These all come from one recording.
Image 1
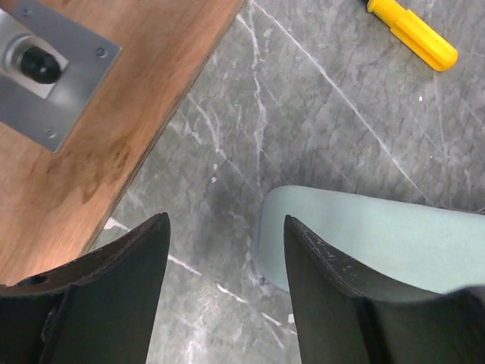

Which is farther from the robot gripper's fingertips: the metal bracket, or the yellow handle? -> the yellow handle
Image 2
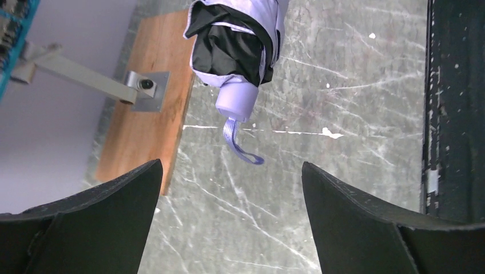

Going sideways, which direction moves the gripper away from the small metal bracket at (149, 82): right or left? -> right
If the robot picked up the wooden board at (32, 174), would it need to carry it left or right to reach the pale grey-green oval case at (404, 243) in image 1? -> right
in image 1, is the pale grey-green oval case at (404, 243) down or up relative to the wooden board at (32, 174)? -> down
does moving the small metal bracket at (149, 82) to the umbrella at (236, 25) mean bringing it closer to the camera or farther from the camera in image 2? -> closer
